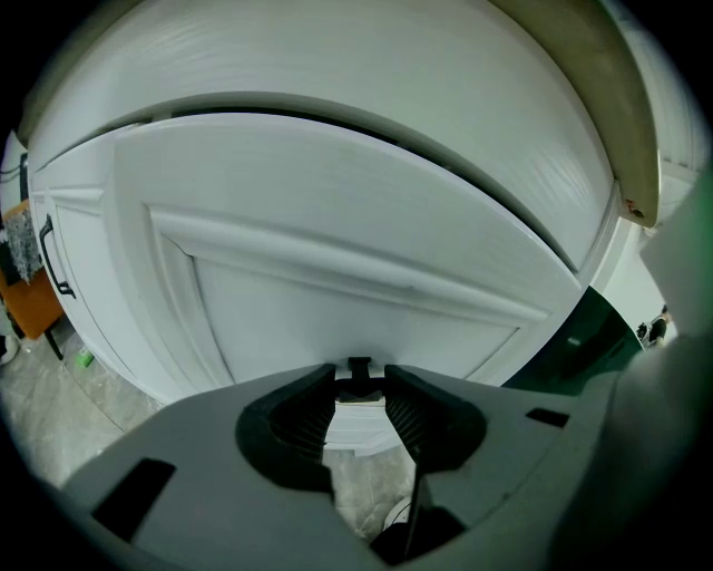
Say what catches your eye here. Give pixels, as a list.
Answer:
- small black knob (358, 369)

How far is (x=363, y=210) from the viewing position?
54 mm

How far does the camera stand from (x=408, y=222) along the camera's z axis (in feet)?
0.188
